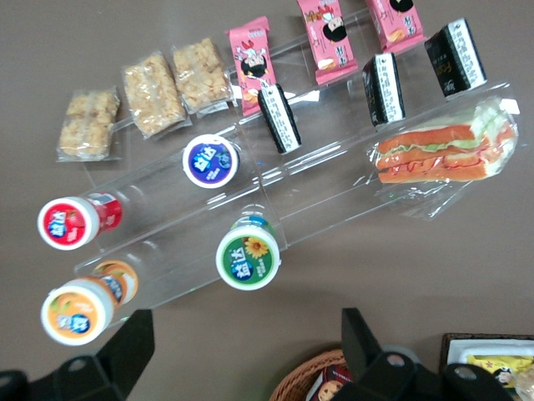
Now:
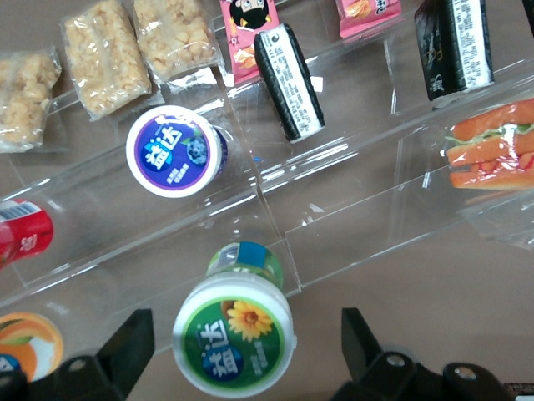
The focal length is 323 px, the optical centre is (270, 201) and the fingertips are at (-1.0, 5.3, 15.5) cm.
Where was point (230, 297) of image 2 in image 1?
[246, 235]
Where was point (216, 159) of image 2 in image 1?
[235, 165]
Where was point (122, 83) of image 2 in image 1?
[166, 113]
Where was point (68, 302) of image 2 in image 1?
[140, 255]
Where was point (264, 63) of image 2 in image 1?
[264, 106]
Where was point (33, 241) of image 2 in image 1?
[112, 219]
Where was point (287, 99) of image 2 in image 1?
[278, 129]
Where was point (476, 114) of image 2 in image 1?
[388, 138]
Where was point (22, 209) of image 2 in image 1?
[107, 197]
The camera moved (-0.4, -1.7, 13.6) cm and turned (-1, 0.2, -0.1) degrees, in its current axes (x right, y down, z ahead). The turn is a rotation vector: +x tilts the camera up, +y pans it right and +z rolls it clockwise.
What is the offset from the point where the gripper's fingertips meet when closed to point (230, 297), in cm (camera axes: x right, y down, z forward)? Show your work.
Same point in image 1: (246, 235)
Lens distortion: small
Without the rotation = (246, 235) rotated by (1, -0.2, 0.1) degrees = (245, 229)
Shift in y = 229 − 297 = -68 px
Pixels from centre = 229 − 201 = 28 px
Depth = (focal length × move down − pixels from centre × move ahead) / shift = (323 × (-1.7) − 28 × 13.6) / (-68) = (-549.1 − 380.8) / (-68) = -929.9 / (-68) = 13.7 cm
Right of the camera = (x − centre x) × depth / focal length = (230 − 270) × 13.7 / 323 = -1.7 cm
Down from the camera = (y − centre y) × depth / focal length = (297 − 201) × 13.7 / 323 = 4.1 cm
From the fingertips = (right, down, depth) − fingertips = (-1.7, 4.1, 13.7) − (-1.0, 5.3, 15.5) = (-0.7, -1.2, -1.8) cm
If I closed now, would that point be between the fingertips? maybe
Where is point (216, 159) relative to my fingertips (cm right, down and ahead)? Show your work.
Same point in image 1: (235, 165)
Lens distortion: small
Without the rotation = (235, 165) rotated by (1, -0.2, 0.1) degrees = (234, 159)
Shift in x = 234 − 216 = 18 px
Pixels from centre = 234 − 270 = -36 px
Depth = (focal length × move right − pixels from centre × move ahead) / shift = (323 × (-0.4) − (-36) × 13.6) / 18 = (-129.2 − (-489.6)) / 18 = 360.4 / 18 = 20.0 cm
Right of the camera = (x − centre x) × depth / focal length = (216 − 270) × 20.0 / 323 = -3.3 cm
Down from the camera = (y − centre y) × depth / focal length = (159 − 201) × 20.0 / 323 = -2.6 cm
From the fingertips = (right, down, depth) − fingertips = (-3.3, -2.6, 20.0) − (-1.0, 5.3, 15.5) = (-2.3, -7.9, 4.5) cm
If I closed now, would that point be between the fingertips? no
